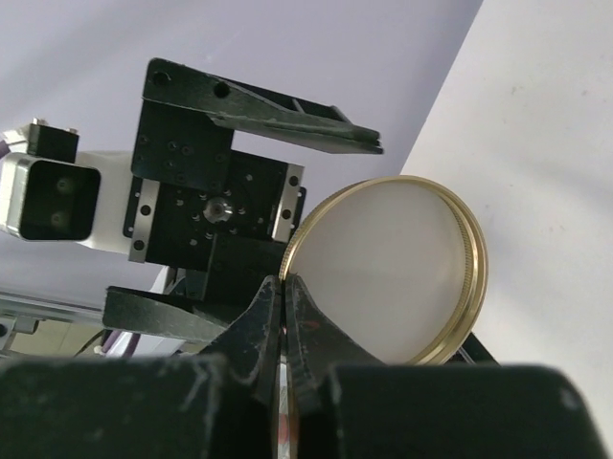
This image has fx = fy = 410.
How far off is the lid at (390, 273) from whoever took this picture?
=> Its depth is about 16.2 cm.
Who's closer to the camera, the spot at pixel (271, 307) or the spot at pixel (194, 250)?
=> That's the spot at pixel (271, 307).
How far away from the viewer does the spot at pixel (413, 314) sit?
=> It's 16.7 cm away.
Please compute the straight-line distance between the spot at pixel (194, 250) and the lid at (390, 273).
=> About 12.2 cm apart.
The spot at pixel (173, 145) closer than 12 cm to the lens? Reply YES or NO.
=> NO.
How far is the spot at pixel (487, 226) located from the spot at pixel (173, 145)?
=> Straight line: 38.6 cm.
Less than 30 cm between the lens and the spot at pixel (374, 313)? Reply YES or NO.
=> YES.
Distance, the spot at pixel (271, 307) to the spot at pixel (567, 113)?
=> My estimate is 43.3 cm.
